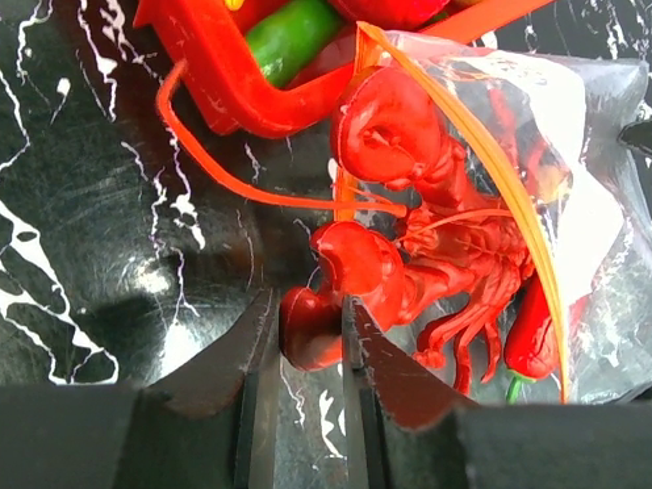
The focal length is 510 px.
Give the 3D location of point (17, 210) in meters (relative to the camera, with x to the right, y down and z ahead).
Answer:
(-0.125, -0.014, 0.204)

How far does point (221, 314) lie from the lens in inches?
9.57

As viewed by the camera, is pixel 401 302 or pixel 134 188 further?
pixel 134 188

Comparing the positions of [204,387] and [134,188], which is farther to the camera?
[134,188]

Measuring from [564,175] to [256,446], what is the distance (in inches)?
6.26

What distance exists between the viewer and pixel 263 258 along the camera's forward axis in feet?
0.838

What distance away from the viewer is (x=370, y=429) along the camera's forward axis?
0.208 ft

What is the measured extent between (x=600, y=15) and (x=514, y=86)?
0.303 m

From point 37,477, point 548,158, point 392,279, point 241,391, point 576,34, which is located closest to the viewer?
point 37,477

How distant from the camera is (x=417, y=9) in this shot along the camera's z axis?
8.32 inches

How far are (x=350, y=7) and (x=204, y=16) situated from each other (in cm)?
7.8

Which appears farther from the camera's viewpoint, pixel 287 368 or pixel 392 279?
pixel 287 368

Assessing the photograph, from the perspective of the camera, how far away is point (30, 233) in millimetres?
206

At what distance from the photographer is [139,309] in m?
0.225

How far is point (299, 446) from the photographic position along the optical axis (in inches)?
10.15

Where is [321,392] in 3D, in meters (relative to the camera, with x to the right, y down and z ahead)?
(-0.002, 0.077, 0.266)

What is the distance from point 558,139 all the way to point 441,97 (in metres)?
0.061

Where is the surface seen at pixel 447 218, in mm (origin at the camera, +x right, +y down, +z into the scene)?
(44, -9, 185)

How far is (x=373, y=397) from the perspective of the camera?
7.5cm

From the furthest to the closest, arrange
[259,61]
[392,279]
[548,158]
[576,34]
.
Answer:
[576,34]
[259,61]
[548,158]
[392,279]

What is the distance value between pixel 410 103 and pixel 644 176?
364mm

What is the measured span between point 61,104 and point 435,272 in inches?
6.70

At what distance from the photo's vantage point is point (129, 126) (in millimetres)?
228
